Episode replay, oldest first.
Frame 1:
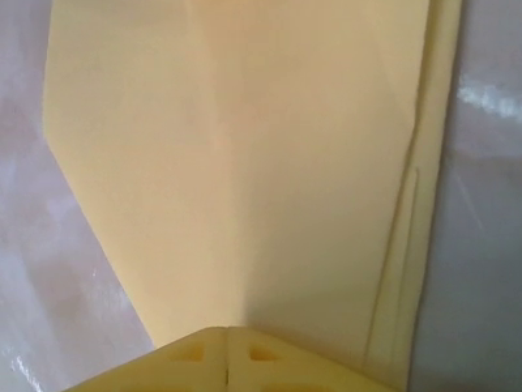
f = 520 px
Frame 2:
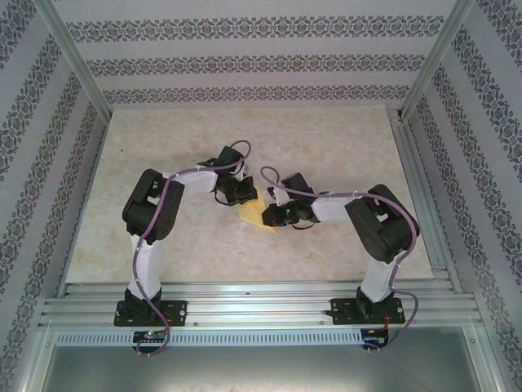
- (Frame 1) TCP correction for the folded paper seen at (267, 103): right 0.2 inches / up 1.7 inches
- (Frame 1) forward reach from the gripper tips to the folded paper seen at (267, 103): 0.6 inches
